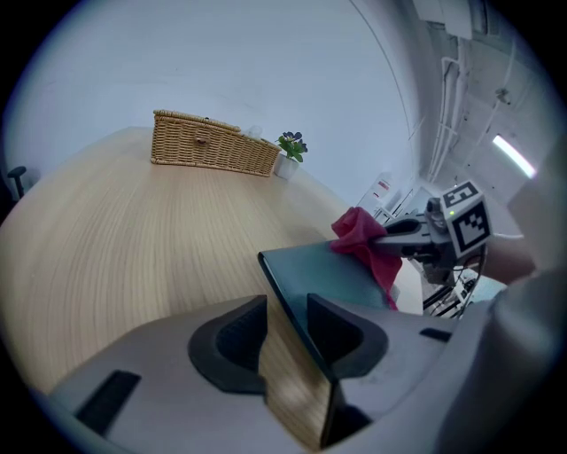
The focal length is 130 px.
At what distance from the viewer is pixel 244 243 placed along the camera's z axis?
0.505 feet

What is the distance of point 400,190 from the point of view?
2846 millimetres

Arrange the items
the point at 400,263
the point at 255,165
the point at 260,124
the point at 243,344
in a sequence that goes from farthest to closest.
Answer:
the point at 260,124 > the point at 255,165 > the point at 400,263 > the point at 243,344

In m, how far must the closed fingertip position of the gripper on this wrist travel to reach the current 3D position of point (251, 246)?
0.072

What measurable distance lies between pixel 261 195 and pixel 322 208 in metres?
0.196

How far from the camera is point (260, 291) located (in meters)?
0.118

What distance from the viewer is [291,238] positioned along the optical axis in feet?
0.659

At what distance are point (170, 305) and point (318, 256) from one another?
0.555ft

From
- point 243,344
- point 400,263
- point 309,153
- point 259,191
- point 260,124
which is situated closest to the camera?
point 243,344

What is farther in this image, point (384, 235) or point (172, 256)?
point (384, 235)

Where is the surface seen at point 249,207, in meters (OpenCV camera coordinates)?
(-0.057, -0.032, 0.216)

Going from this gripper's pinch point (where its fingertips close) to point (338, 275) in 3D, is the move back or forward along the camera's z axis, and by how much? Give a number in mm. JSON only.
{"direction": "forward", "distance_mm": 54}

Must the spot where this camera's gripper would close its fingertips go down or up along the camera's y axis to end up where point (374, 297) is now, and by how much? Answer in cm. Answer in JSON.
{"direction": "down", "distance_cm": 4.8}

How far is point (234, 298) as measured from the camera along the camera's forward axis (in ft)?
0.334

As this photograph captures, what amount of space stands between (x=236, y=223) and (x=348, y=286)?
6.30 inches

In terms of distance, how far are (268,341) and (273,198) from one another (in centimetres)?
25.2

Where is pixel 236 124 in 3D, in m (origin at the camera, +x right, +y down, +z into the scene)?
(-0.275, -0.590, 0.631)

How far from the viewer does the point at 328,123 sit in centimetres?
87.5

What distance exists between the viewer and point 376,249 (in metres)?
0.204

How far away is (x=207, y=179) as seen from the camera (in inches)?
8.96

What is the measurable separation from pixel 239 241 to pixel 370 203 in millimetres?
2317

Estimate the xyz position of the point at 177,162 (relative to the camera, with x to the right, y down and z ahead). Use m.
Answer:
(-0.216, -0.131, 0.212)

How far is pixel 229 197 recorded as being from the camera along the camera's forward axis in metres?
0.215

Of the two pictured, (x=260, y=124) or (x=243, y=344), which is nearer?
(x=243, y=344)

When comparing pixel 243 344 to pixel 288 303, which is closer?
pixel 243 344

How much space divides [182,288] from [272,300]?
0.079 m

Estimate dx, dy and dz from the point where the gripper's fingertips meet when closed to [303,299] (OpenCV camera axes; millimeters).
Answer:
(12, 22, 18)
